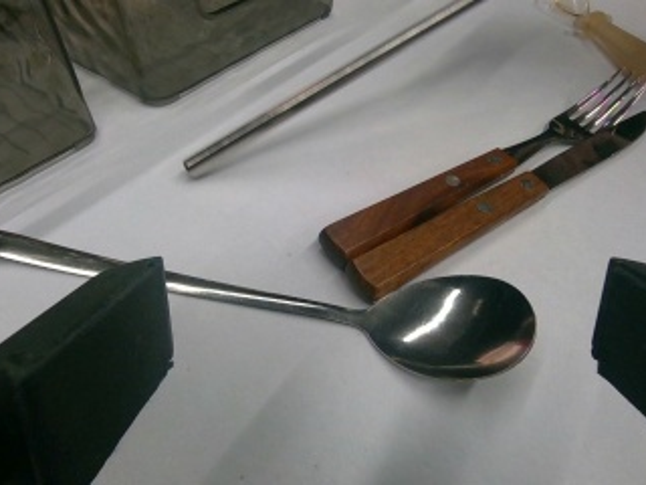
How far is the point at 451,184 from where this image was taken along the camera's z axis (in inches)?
6.91

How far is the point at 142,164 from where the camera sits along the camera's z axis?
0.616 ft

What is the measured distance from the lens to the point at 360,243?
15.3cm

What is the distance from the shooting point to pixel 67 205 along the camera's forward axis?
0.17 m

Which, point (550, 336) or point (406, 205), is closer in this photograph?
point (550, 336)

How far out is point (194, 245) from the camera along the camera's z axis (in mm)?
162

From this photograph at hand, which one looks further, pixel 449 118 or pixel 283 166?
pixel 449 118

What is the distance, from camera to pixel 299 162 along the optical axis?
7.67 inches

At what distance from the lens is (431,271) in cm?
16.1

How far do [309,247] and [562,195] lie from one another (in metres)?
0.12

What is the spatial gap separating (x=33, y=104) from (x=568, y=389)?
0.695ft

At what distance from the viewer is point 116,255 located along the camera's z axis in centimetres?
15.7

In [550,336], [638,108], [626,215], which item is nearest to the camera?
[550,336]

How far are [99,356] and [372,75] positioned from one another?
217mm

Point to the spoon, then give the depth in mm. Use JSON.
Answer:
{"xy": [449, 326], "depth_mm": 131}

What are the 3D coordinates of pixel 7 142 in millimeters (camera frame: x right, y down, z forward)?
(-117, -37, 166)

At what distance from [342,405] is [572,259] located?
0.11 metres

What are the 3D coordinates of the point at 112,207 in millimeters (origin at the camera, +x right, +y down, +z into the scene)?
(-81, -14, 172)
